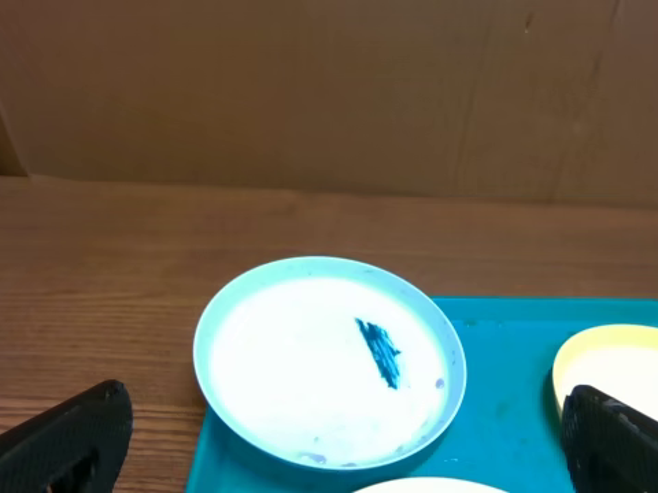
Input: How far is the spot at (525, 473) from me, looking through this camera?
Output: around 25.6 cm
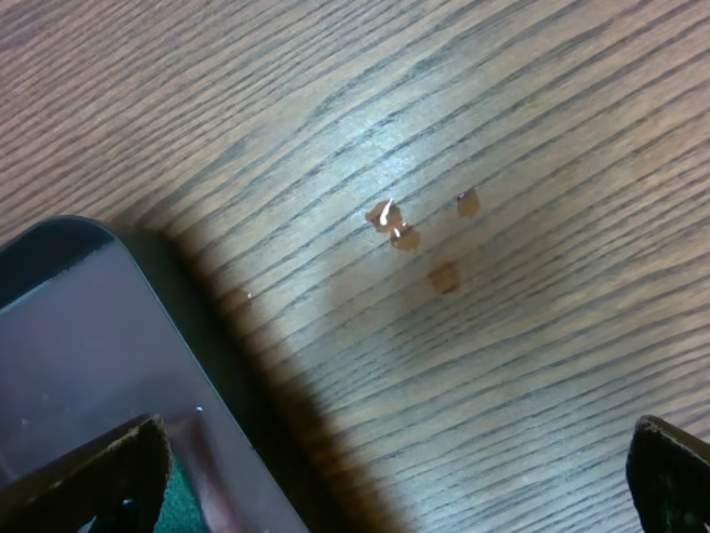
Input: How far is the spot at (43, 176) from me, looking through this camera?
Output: around 21.7 cm
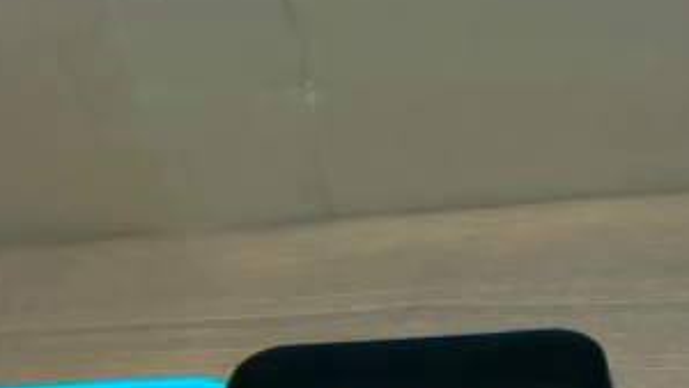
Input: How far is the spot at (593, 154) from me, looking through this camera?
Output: around 59.6 cm
